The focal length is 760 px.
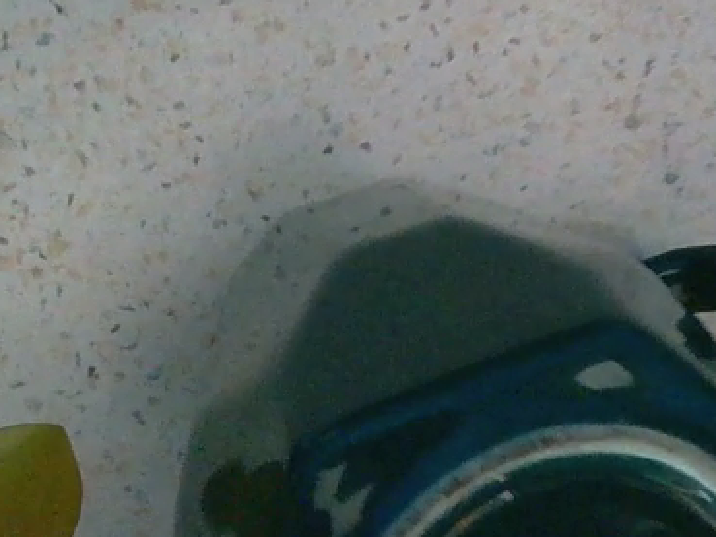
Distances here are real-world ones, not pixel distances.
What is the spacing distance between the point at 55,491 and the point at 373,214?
0.311 ft

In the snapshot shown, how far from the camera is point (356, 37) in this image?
0.169 m

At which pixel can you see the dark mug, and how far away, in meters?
(497, 388), 0.068 meters

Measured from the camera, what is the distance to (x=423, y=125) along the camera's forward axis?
0.568 ft

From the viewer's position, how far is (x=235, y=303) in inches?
6.83

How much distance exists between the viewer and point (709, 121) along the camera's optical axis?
0.179m

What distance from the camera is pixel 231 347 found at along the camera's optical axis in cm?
17.3

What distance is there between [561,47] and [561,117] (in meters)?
0.017

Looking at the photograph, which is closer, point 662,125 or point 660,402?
point 660,402

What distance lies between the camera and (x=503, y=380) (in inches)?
2.69

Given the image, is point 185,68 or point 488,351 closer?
point 488,351

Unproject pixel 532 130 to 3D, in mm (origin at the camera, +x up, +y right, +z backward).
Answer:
(33, 42, -175)

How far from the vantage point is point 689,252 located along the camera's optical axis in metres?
0.165

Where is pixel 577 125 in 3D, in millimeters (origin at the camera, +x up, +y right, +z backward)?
(35, 53, -176)

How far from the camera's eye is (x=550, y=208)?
17.8 centimetres

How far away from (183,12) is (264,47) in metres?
0.019

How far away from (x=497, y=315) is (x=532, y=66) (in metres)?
0.115
